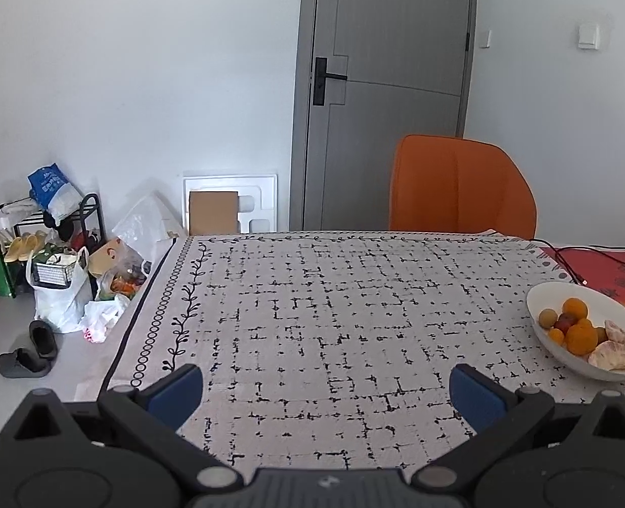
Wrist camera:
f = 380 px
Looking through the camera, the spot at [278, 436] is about 0.9 ft away.
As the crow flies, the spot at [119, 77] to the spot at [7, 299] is 4.5 ft.
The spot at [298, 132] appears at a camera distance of 5.7 ft.
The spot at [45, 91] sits 4.7 ft from the camera.
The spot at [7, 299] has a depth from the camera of 5.3 ft.
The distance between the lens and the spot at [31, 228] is 5.2 ft.
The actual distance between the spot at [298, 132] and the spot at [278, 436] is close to 5.3 ft.
